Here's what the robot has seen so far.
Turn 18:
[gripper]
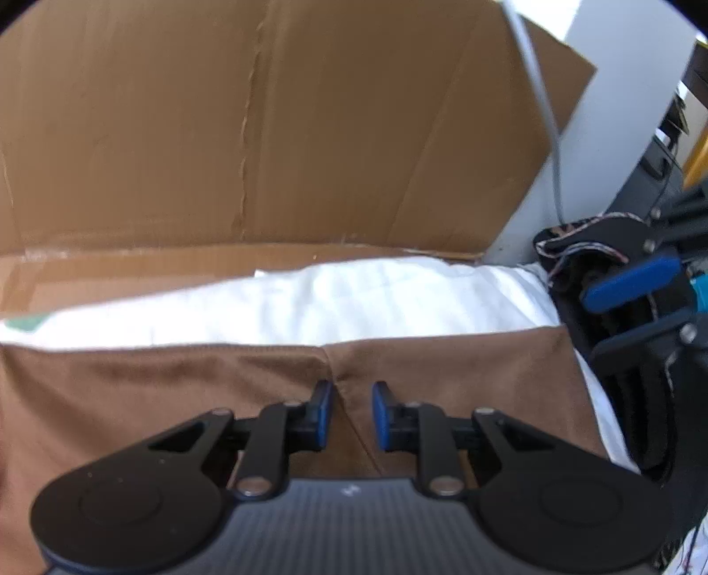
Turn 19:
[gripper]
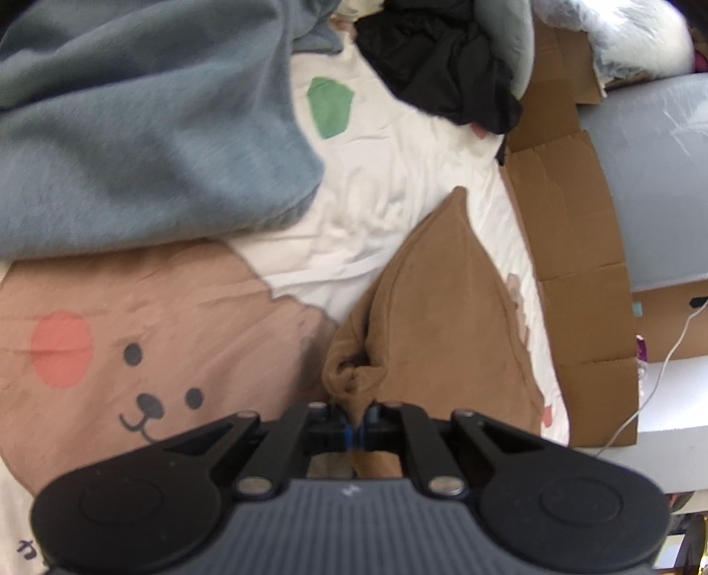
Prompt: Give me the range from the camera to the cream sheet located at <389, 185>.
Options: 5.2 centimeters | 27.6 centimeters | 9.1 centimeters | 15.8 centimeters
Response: 27.6 centimeters

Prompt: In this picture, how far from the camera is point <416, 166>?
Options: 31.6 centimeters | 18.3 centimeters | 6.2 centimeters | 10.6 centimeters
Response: 31.6 centimeters

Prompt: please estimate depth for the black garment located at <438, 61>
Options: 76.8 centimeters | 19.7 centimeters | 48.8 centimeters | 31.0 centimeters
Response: 31.0 centimeters

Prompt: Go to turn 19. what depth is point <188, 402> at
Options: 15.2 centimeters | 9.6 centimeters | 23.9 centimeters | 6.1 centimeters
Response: 15.2 centimeters

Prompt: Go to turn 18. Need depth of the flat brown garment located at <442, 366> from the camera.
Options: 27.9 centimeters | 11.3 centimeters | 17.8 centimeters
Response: 17.8 centimeters

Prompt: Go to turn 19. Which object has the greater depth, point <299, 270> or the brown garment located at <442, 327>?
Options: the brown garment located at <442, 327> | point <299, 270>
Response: the brown garment located at <442, 327>

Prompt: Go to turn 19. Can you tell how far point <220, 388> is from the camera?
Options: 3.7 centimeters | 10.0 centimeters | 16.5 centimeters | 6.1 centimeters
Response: 16.5 centimeters

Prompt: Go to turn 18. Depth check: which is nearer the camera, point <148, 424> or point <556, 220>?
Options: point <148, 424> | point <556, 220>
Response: point <148, 424>

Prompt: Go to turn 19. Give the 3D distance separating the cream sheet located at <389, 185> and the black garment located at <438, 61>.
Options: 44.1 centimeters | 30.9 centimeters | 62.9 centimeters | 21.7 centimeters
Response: 21.7 centimeters

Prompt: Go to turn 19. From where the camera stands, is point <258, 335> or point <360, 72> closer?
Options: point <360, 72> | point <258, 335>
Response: point <258, 335>

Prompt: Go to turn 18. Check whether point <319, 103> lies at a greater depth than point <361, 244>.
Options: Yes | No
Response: No

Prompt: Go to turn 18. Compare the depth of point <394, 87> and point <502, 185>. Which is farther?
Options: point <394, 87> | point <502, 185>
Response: point <502, 185>

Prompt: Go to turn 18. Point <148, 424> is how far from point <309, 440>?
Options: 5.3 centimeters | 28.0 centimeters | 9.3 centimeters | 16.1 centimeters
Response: 9.3 centimeters

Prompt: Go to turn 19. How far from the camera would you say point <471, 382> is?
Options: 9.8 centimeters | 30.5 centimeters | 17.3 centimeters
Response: 30.5 centimeters

